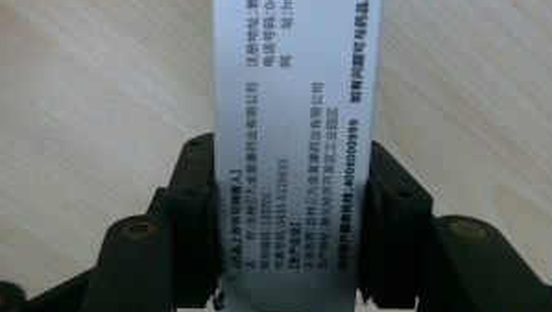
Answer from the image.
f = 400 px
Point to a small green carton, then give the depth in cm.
not in view
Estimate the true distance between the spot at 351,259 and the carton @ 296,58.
4.5 centimeters
